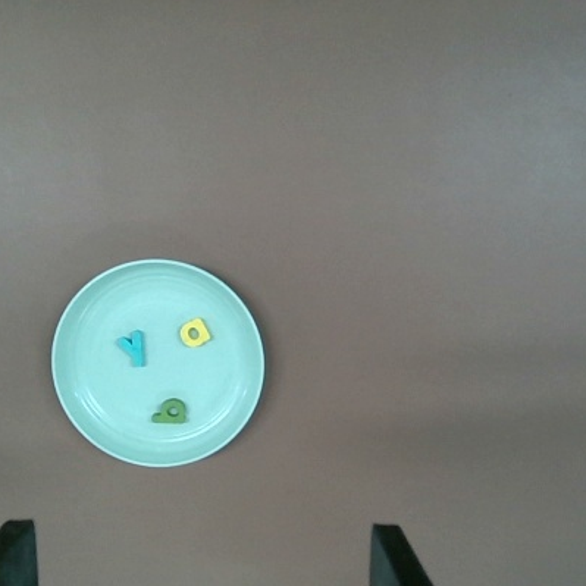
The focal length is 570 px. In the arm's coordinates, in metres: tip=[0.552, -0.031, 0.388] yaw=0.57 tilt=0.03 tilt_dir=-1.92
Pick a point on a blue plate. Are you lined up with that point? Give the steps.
Blue plate: at (159, 356)
Spot straight below the gripper: (240, 339)
Offset right in the image ~ -0.079 m
Offset up in the image ~ -0.017 m
Image right, in the arm's axes = (cos(yaw), sin(yaw)) = (cos(0.57), sin(0.57)) = (0.842, 0.540)
Image up, in the arm's axes = (-sin(yaw), cos(yaw)) = (-0.540, 0.842)
Move = offset right * image right + offset up * image up = -0.079 * (0.842, 0.540) + (-0.017) * (-0.540, 0.842) = (-0.057, -0.057) m
New position = tip + move = (0.552, -0.031) + (-0.057, -0.057) = (0.495, -0.088) m
Distance to move = sqrt((-0.057)**2 + (-0.057)**2) = 0.081 m
Lined up (within 0.02 m)? 0.081 >= 0.02, so no
